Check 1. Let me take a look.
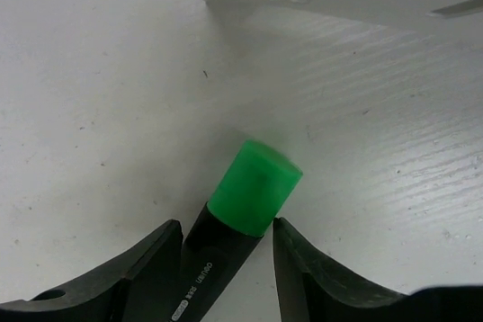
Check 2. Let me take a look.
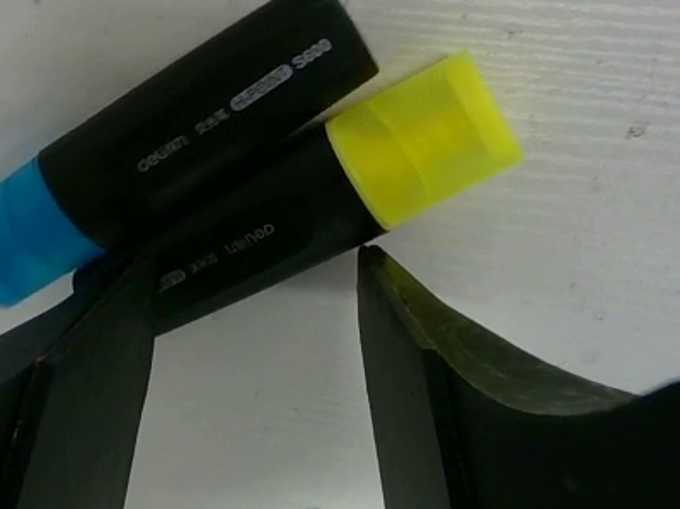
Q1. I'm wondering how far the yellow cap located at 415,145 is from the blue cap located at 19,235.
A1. about 88 millimetres

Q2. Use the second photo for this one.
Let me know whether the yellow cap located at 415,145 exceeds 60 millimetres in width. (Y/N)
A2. N

